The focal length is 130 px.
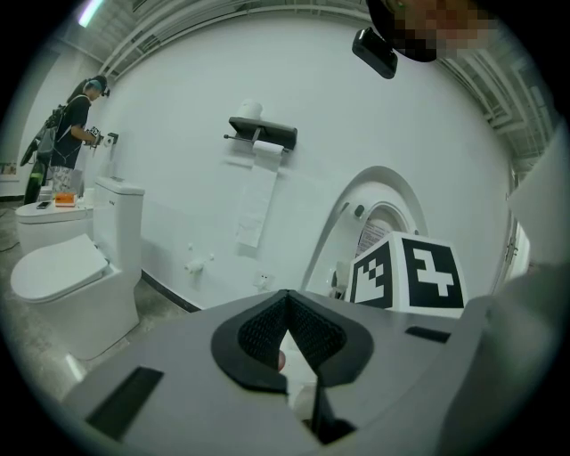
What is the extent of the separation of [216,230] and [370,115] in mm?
919

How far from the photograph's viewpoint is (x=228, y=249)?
59.7cm

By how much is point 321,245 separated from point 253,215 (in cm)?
31.5

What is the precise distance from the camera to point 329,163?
0.514 meters

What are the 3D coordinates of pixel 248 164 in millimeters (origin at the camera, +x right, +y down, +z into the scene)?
(-160, -276, 546)

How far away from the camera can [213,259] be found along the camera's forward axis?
0.612 metres

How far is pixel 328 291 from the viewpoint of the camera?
0.842 ft

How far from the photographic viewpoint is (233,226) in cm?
58.2

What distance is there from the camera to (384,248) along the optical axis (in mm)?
92

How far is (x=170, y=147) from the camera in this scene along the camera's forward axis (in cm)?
57.3

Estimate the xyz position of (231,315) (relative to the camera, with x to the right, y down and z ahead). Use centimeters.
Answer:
(-3.2, 5.3, 6.8)

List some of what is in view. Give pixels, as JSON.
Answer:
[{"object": "toilet-roll holder", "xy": [261, 134]}]

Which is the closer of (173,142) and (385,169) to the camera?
(385,169)

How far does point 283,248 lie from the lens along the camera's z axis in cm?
56.9

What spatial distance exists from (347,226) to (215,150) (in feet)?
2.170

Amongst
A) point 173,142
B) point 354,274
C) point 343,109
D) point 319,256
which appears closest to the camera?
point 354,274

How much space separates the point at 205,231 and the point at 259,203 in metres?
0.326

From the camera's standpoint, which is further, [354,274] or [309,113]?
[309,113]
